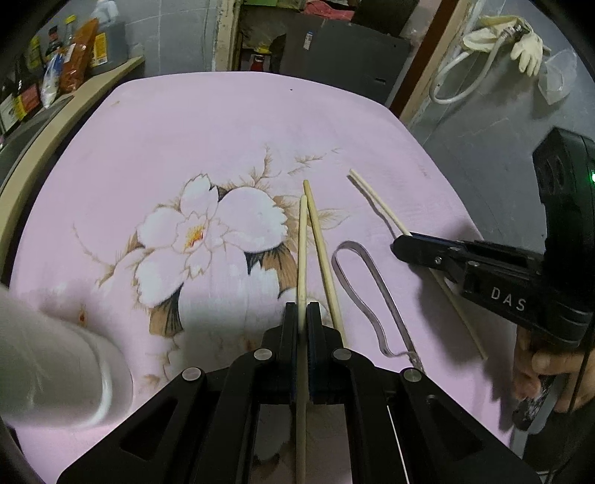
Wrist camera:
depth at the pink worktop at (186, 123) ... 17.8cm
